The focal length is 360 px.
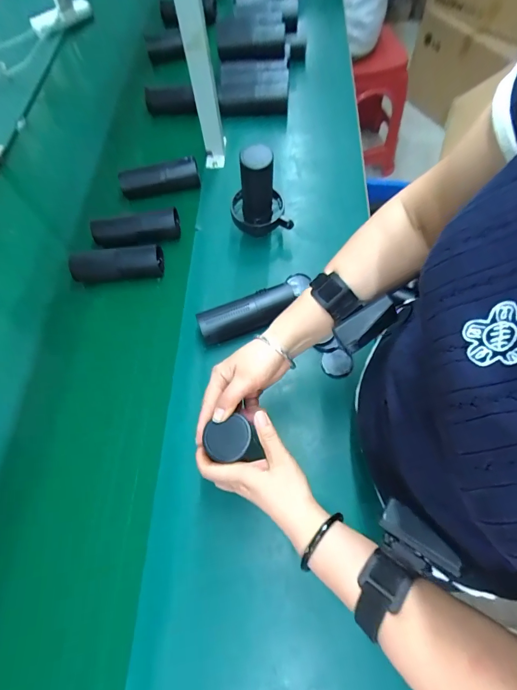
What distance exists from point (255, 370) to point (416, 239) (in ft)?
0.709

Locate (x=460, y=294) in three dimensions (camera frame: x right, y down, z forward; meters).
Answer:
(0.119, -0.030, 0.211)

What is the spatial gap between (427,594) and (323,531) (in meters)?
0.089

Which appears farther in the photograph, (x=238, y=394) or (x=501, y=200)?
(x=238, y=394)

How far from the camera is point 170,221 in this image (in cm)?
70.3

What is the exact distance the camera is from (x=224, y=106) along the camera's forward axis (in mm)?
838

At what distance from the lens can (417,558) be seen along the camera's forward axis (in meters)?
0.304

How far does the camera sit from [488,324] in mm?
197

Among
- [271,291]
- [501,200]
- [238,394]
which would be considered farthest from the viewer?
[271,291]

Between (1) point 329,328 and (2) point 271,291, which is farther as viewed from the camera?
(2) point 271,291

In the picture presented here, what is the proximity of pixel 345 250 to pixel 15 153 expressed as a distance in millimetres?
1015

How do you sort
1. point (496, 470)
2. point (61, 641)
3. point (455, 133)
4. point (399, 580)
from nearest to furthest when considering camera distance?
point (496, 470) → point (399, 580) → point (61, 641) → point (455, 133)

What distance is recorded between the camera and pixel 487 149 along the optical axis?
0.295 m

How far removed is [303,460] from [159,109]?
958mm

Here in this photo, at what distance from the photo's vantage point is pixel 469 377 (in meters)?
0.195

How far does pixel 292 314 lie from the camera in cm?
41.0

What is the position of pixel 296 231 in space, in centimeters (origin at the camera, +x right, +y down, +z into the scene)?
(7.1, -21.4, 67.6)

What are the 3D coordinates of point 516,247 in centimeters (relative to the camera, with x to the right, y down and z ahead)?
(13.7, -5.2, 19.0)

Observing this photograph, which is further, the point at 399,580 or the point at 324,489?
the point at 324,489

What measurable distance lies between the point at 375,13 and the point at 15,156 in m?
1.533

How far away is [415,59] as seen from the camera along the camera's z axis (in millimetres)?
2006

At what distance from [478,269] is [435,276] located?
1.07 inches

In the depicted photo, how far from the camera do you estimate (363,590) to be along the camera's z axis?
11.31 inches
